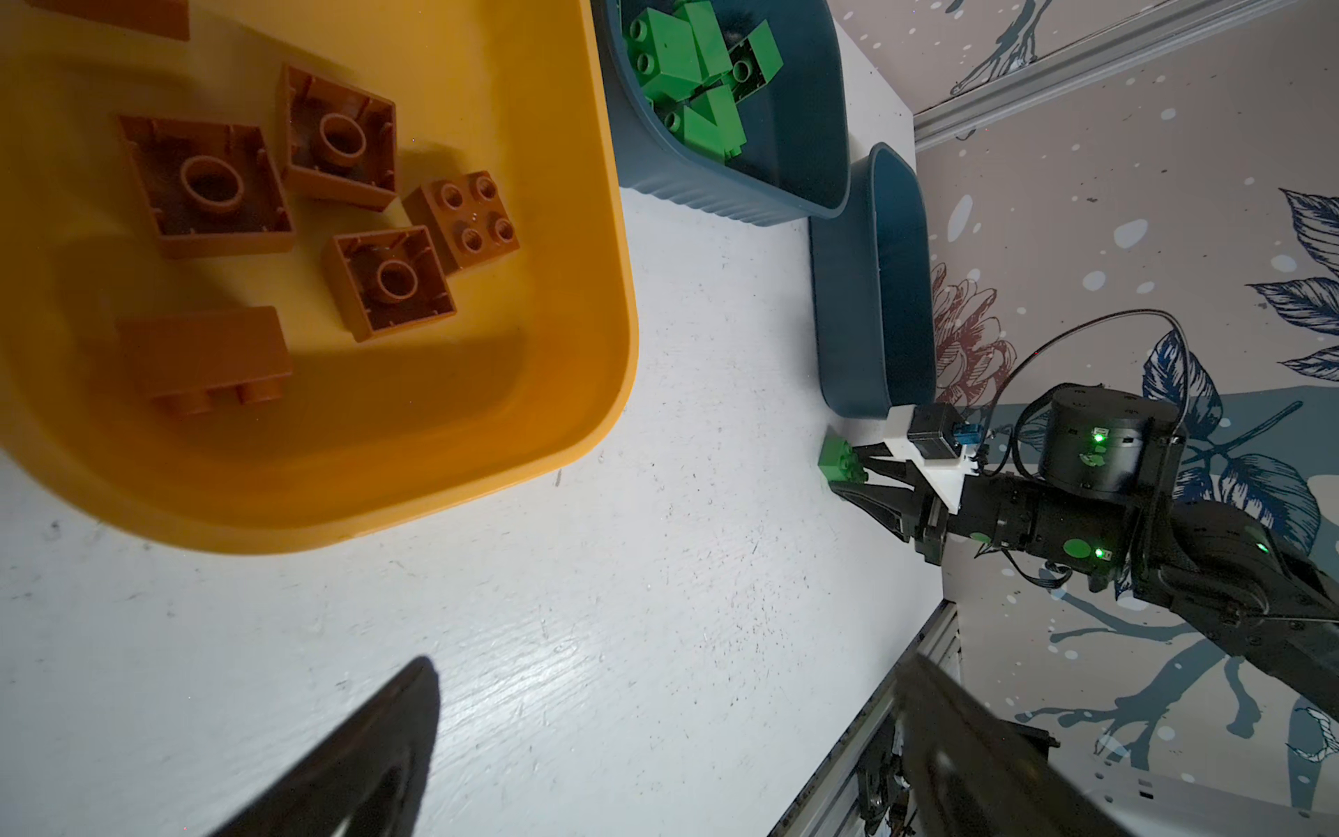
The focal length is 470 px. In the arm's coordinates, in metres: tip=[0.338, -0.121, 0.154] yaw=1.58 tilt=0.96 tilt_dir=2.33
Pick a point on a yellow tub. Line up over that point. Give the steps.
Yellow tub: at (420, 420)
Where the gripper would land: (409, 576)
Gap right in the image ≈ -0.001 m
Gap up in the image ≈ 0.059 m
Image right, in the arm's axes = (cos(yaw), sin(yaw)) = (cos(1.58), sin(1.58)) = (-0.009, 1.000)
Image up, in the arm's axes = (-sin(yaw), cos(yaw)) = (-1.000, -0.009)
Move = gap right × image right + gap up × image up = -0.001 × (-0.009, 1.000) + 0.059 × (-1.000, -0.009) = (-0.059, -0.002) m
New position = tip + move = (0.338, -0.121) + (-0.059, -0.002) = (0.279, -0.123) m
Distance to move = √((-0.059)² + (-0.002)²) = 0.059 m
Lined up already (within 0.02 m)? 0.059 ≥ 0.02, so no
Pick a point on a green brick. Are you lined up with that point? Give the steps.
Green brick: at (662, 44)
Where the gripper would land: (409, 576)
Gap right in the image ≈ 0.097 m
Gap up in the image ≈ 0.259 m
Image right, in the arm's axes = (cos(yaw), sin(yaw)) = (cos(1.58), sin(1.58)) = (-0.009, 1.000)
Image up, in the arm's axes = (-sin(yaw), cos(yaw)) = (-1.000, -0.009)
Move = gap right × image right + gap up × image up = 0.097 × (-0.009, 1.000) + 0.259 × (-1.000, -0.009) = (-0.260, 0.095) m
New position = tip + move = (0.338, -0.121) + (-0.260, 0.095) = (0.078, -0.026) m
Distance to move = √((-0.260)² + 0.095²) = 0.277 m
Lined up (within 0.02 m)? 0.277 ≥ 0.02, so no
